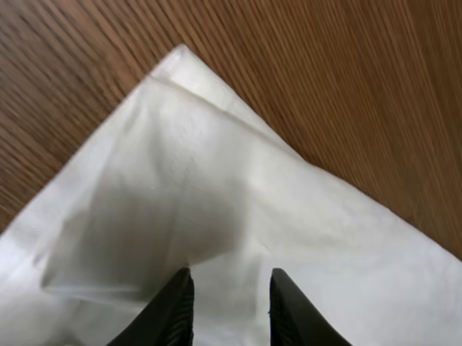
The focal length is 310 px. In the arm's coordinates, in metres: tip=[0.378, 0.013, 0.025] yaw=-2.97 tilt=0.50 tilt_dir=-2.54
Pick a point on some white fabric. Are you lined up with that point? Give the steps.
White fabric: pixel (183, 190)
Where the gripper would land: (190, 233)
Error right in the picture ~ -0.002 m
Error up in the picture ~ 0.020 m
Picture right, in the arm's axes = (cos(yaw), sin(yaw)) = (cos(-2.97), sin(-2.97)) = (-0.985, -0.171)
Picture up, in the arm's axes = (-sin(yaw), cos(yaw)) = (0.171, -0.985)
Move = error right * picture right + error up * picture up = -0.002 * (-0.985, -0.171) + 0.020 * (0.171, -0.985) = (0.005, -0.019) m
New position = tip + move = (0.378, 0.013) + (0.005, -0.019) = (0.383, -0.006) m
Distance to move = sqrt(0.005**2 + (-0.019)**2) = 0.01965 m
Lined up (within 0.02 m)? 0.01965 < 0.02, so yes
